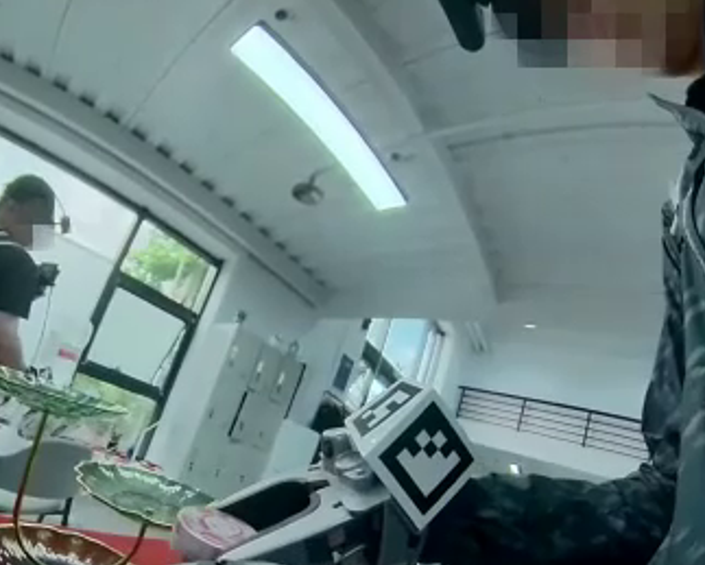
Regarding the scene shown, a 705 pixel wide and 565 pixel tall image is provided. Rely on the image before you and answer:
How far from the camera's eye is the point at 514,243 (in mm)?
2618

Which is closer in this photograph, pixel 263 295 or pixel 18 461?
pixel 18 461

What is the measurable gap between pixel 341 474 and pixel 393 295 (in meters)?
3.31

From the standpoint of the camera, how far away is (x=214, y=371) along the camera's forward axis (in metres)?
2.42

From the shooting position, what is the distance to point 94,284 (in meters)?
2.27

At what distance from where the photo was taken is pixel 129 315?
2.48 metres

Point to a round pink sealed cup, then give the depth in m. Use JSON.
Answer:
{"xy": [210, 529], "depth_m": 0.163}

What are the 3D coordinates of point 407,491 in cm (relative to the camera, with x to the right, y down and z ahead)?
(4.1, 12.0, 18.0)

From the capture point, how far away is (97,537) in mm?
342

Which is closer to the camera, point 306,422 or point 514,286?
point 514,286

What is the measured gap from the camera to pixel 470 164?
2179 millimetres

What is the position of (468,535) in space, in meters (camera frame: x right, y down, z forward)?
(0.096, 0.164, 0.197)

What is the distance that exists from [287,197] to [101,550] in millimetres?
2803

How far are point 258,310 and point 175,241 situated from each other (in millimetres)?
1081

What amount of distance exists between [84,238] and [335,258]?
2354mm

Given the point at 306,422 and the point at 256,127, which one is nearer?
the point at 256,127

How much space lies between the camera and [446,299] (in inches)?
125.32

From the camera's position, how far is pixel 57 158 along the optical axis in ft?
6.92
